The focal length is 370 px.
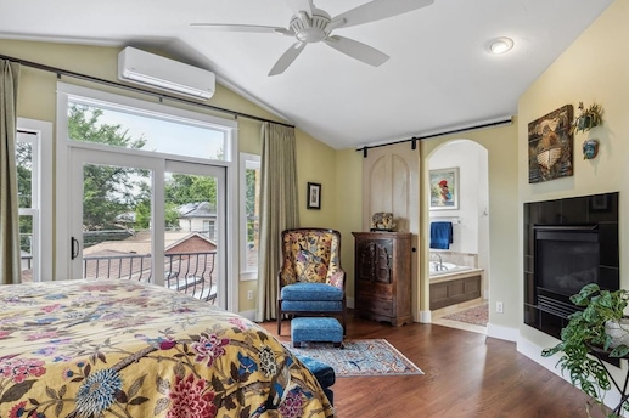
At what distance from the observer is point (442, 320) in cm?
453

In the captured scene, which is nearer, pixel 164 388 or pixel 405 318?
pixel 164 388

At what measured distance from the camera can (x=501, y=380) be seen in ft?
8.89

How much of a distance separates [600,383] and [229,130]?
12.6 ft

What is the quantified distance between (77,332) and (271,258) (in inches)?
129

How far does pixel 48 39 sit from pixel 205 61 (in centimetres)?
132

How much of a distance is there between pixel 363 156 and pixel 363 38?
7.32ft

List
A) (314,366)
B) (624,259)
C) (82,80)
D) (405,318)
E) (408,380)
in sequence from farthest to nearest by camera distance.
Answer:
(405,318), (82,80), (408,380), (624,259), (314,366)

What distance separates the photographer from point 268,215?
437 centimetres

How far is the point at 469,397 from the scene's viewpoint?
2420 millimetres

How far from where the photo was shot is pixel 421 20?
8.88 feet

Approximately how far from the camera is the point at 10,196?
269 centimetres

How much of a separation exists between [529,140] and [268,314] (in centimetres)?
325

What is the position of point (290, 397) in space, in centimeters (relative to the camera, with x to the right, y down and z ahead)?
(-8, 59, 112)

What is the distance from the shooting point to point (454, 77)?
11.0ft

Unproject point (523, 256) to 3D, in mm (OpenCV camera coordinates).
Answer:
(1897, 444, 3401)

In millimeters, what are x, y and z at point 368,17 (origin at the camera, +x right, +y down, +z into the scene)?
(263, -950, 1887)

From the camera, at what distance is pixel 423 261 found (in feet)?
14.6

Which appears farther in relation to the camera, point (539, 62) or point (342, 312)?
point (342, 312)

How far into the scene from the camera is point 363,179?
5074mm

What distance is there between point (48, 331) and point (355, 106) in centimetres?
357

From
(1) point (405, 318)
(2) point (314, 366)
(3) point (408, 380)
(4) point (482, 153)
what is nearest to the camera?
(2) point (314, 366)

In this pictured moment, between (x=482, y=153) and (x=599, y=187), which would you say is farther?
(x=482, y=153)
